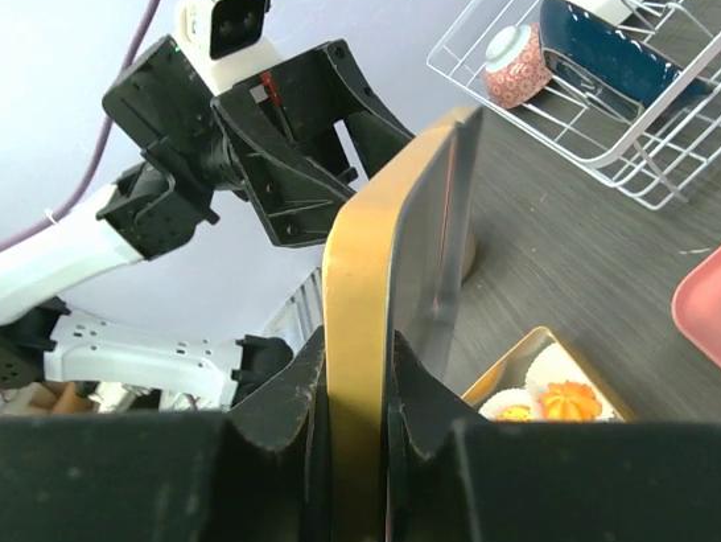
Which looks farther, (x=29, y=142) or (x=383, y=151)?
(x=29, y=142)

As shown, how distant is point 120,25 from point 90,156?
0.19 m

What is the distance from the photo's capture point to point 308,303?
88.0 cm

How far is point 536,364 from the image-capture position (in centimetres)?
43.2

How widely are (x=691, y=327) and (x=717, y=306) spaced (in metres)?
0.02

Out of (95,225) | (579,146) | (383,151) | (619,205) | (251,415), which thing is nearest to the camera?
(251,415)

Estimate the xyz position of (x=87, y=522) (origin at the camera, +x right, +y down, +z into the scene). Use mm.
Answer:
(-16, 15, 30)

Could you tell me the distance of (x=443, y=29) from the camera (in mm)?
745

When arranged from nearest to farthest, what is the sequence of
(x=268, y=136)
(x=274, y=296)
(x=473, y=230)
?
(x=268, y=136) → (x=473, y=230) → (x=274, y=296)

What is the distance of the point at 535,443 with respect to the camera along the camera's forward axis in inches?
1.29

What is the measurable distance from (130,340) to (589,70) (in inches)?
20.04

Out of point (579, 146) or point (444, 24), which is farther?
point (444, 24)

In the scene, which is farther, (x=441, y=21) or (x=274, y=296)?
(x=274, y=296)

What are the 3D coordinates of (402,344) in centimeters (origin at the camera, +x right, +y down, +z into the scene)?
(1.0, 1.8, 12.5)

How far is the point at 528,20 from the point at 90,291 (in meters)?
0.80

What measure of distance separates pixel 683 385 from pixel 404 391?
34.9 centimetres

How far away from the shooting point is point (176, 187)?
0.40 m

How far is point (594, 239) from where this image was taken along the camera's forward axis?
0.48 metres

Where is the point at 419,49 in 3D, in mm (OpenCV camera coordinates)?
(86, -323, 754)

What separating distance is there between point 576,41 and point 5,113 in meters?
0.71

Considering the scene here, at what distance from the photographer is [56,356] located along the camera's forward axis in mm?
517

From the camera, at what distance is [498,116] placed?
700 mm

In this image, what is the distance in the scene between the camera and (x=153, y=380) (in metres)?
0.56
